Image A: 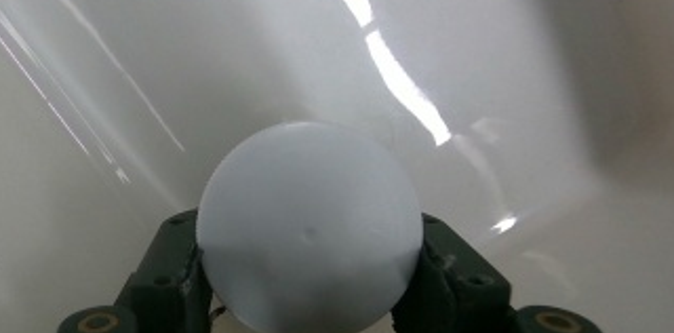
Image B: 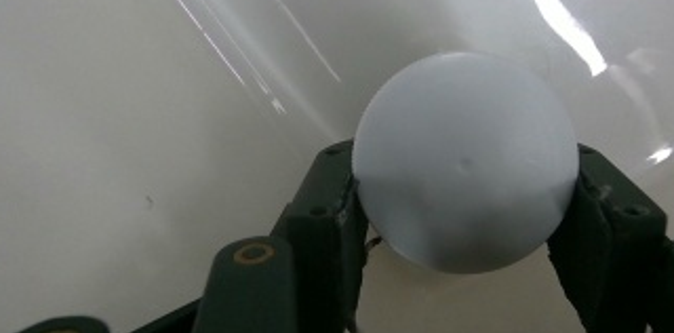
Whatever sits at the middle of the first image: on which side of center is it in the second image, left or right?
right
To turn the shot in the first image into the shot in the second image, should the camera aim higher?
no
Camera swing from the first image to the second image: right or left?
left
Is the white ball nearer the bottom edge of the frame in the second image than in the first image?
no
